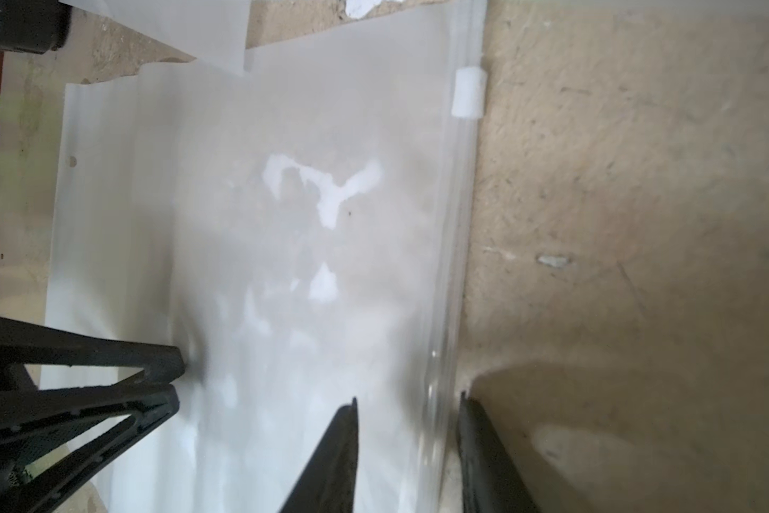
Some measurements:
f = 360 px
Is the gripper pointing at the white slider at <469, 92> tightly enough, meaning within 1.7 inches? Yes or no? no
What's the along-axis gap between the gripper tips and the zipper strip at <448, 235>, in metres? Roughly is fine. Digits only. 0.03
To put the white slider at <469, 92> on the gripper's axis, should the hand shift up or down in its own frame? up
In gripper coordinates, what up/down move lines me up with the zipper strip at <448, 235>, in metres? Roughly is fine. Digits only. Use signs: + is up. 0.04
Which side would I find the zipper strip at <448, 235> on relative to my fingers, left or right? right
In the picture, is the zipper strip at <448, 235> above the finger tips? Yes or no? yes
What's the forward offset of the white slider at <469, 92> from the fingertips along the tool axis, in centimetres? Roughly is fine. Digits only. 4
